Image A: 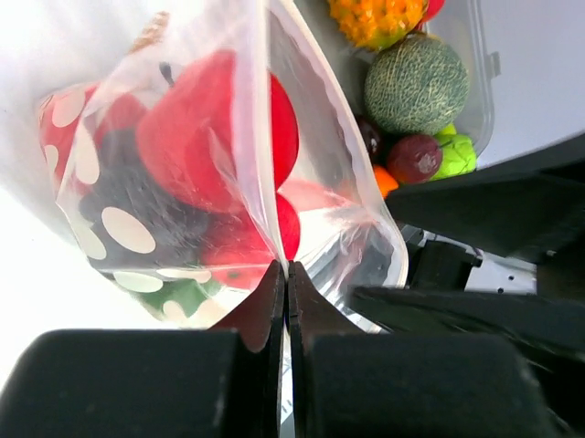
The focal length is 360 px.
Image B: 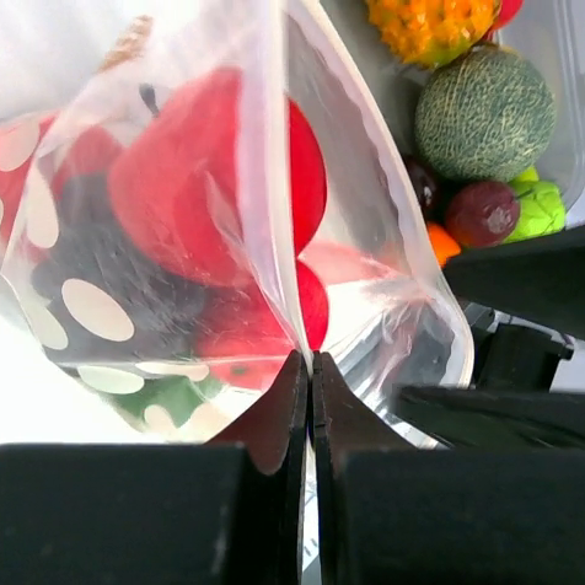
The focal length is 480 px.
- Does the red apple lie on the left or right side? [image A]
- Right
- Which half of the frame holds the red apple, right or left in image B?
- Right
